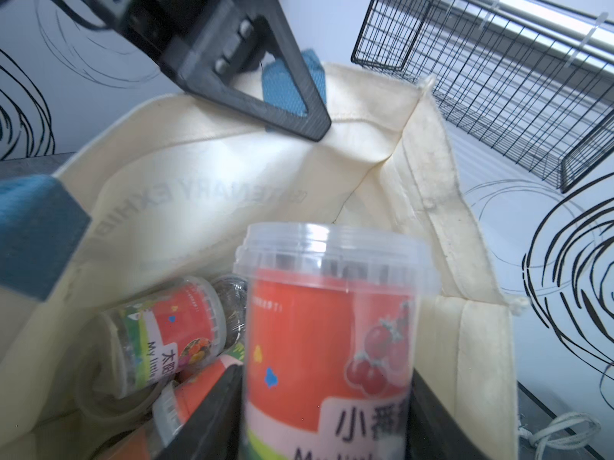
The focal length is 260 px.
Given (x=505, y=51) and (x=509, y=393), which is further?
(x=505, y=51)

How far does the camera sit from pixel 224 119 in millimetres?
147

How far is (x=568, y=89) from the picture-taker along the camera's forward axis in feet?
1.010

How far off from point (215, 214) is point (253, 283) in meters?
0.112

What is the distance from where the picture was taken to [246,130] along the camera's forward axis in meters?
0.153

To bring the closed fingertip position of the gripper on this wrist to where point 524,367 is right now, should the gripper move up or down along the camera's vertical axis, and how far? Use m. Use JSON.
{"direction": "down", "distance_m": 0.185}

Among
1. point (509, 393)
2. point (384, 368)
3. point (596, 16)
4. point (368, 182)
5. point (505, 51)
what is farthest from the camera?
point (505, 51)

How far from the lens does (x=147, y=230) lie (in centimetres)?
16.3

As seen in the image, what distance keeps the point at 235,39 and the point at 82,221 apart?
0.110 meters

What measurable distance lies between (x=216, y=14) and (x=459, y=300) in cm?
18.7

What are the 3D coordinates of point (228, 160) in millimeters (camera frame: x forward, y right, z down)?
(158, -47, -39)

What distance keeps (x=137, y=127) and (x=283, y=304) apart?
0.120m

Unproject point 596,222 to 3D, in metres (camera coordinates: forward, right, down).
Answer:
(0.346, 0.411, -0.010)

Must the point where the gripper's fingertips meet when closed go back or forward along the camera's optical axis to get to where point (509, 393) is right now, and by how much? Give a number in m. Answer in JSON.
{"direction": "forward", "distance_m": 0.019}

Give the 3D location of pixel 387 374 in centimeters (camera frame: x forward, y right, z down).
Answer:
(6.4, 2.0, 3.4)

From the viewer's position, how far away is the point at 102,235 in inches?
5.83

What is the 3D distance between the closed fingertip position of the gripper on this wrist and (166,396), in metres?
0.137

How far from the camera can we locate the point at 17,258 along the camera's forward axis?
0.101 m

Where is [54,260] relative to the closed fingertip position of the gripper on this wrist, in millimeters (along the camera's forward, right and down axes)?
(19, -112, -38)

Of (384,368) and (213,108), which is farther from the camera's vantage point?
(213,108)

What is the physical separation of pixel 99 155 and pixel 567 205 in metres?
0.536

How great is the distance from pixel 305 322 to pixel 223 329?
6.39 inches

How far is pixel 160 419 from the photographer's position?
6.54 inches

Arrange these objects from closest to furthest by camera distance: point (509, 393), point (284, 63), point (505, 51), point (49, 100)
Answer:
1. point (509, 393)
2. point (284, 63)
3. point (505, 51)
4. point (49, 100)

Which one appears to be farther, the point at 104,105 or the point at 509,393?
the point at 104,105

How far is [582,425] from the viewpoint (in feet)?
1.226

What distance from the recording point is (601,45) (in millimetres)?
266
